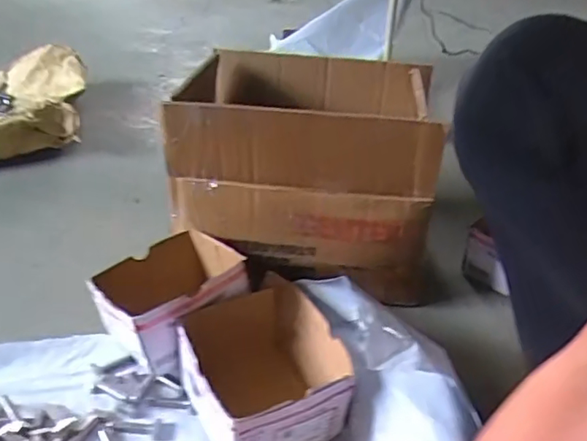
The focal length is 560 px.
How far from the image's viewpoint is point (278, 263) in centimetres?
73.3

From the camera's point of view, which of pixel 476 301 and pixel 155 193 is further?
pixel 155 193

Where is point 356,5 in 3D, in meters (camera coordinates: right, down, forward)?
(0.166, -0.567, 1.469)

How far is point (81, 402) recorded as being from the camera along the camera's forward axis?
1.985 feet

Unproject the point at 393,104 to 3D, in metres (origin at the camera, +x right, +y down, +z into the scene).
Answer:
(0.155, -0.180, 0.865)

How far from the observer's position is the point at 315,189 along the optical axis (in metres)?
0.69

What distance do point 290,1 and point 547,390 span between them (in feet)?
7.31

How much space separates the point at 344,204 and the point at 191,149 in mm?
198

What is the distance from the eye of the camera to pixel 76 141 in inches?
42.05

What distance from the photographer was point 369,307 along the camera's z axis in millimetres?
541

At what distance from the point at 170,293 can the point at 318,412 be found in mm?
291

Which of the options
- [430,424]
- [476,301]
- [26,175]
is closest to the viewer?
[430,424]

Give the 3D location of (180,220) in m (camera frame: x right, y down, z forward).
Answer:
(-0.148, 0.000, 0.731)

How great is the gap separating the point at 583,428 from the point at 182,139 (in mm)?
502

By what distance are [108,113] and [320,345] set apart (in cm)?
86.1

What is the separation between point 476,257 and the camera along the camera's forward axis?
2.594 feet

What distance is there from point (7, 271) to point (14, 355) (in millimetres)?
190

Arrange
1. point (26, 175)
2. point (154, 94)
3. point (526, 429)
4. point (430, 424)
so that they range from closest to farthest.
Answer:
1. point (526, 429)
2. point (430, 424)
3. point (26, 175)
4. point (154, 94)

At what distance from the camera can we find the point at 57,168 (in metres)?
0.99

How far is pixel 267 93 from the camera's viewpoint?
2.730ft

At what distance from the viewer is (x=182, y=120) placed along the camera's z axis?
63.4 cm

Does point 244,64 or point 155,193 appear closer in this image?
point 244,64

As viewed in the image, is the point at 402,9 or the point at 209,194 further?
the point at 402,9
